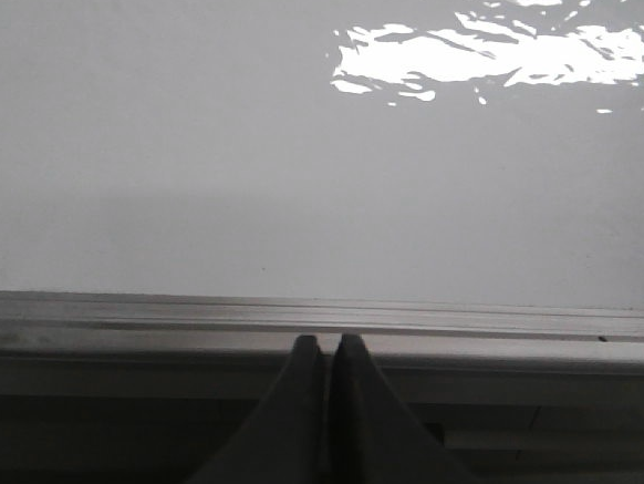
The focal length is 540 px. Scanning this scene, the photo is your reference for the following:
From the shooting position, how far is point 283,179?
0.631ft

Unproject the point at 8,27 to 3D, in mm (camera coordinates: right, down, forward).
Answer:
(-113, -77, 197)

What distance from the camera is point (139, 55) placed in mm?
197

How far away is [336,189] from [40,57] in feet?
0.38

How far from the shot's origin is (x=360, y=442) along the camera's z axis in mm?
77

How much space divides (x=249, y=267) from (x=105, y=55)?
0.09 meters

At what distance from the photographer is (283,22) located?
199 mm

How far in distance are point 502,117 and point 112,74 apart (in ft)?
0.47

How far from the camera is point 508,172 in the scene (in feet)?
0.64

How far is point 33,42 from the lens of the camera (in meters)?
0.20

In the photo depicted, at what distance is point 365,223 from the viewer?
191 millimetres

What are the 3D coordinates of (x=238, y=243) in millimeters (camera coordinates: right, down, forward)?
(-29, 0, 190)

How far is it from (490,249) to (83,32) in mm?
165

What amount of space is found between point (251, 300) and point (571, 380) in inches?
4.34

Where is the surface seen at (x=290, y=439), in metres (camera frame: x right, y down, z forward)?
(-0.004, 0.027, 0.077)

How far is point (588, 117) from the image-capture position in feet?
0.65

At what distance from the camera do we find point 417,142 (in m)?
0.20

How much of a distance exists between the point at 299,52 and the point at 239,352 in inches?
4.26
